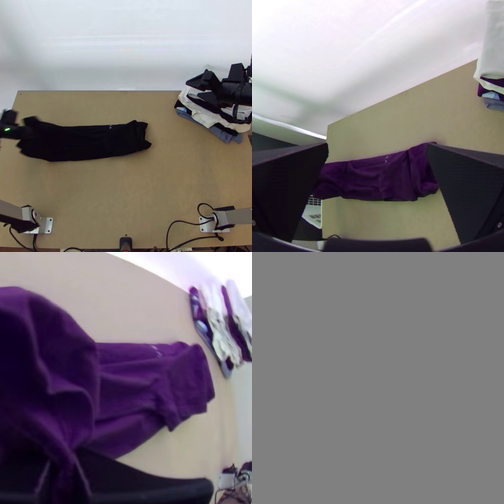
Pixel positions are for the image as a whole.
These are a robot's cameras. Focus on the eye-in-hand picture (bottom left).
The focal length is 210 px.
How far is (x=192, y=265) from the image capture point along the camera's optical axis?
2.088 ft

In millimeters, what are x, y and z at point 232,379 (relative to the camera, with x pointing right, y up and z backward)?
(538, 4, -942)

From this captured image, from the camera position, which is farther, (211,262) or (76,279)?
(211,262)

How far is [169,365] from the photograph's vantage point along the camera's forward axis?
0.395 m

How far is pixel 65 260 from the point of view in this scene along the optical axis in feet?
1.073

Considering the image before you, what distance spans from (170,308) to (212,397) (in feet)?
0.865

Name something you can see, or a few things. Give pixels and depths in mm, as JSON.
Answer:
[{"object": "t-shirt", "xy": [155, 384], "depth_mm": 364}]

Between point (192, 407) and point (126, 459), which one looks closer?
point (126, 459)

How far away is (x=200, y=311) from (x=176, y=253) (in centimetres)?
20.3

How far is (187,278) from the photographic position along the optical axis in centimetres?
70.9

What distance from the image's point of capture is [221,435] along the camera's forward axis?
691 millimetres

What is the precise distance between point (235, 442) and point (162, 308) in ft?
2.277

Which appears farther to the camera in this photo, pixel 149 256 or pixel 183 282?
pixel 183 282

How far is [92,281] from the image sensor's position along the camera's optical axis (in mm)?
360

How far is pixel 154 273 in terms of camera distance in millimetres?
573

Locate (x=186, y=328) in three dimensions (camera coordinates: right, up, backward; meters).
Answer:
(0.189, 0.147, -0.610)

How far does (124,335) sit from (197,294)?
486mm

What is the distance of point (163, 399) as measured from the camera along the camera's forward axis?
368mm
